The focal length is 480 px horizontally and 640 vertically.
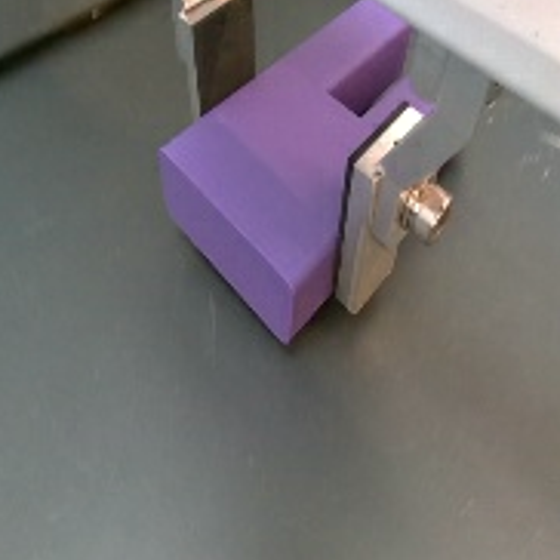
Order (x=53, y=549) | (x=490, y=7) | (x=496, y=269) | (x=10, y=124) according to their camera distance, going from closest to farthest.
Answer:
(x=490, y=7), (x=53, y=549), (x=496, y=269), (x=10, y=124)

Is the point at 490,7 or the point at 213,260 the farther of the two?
the point at 213,260

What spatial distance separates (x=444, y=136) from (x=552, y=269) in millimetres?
81

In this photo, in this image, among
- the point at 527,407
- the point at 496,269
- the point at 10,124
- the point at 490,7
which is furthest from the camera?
the point at 10,124

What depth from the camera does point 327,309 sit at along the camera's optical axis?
144 mm

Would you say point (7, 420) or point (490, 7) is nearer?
point (490, 7)

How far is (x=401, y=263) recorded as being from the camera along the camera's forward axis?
15.4 cm

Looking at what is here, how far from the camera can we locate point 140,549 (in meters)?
0.109

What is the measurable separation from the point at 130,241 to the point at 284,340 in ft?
0.199

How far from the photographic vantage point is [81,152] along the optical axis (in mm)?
177

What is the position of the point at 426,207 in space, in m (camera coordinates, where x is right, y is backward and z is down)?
(0.032, -0.108, -0.012)

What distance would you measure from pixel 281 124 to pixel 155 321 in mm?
58

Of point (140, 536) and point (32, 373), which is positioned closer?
point (140, 536)

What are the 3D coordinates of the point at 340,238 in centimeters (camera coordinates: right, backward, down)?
(1.6, -12.6, -0.8)

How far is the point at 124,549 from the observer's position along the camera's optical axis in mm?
109

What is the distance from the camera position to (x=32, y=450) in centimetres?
12.0

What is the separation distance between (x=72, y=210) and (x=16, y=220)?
18 millimetres

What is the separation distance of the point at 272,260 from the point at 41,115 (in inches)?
4.86

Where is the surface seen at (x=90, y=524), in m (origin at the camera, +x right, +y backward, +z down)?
(-0.045, -0.112, 0.044)

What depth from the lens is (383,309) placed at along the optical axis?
0.474ft

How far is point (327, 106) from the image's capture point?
0.151 metres

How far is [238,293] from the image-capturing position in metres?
0.146

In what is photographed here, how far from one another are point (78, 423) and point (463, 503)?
0.324ft
